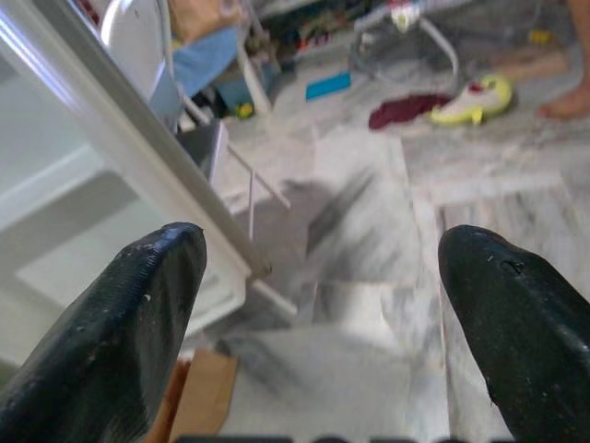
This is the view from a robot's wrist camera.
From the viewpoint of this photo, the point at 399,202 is 110.4 centimeters away.
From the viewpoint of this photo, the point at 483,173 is 106.1 centimeters away.
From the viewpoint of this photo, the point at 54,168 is 49.5 centimeters away.
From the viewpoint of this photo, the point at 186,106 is 100.2 centimeters away.
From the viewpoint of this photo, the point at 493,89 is 115.8 centimeters away.
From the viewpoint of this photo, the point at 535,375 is 6.4 centimeters away.
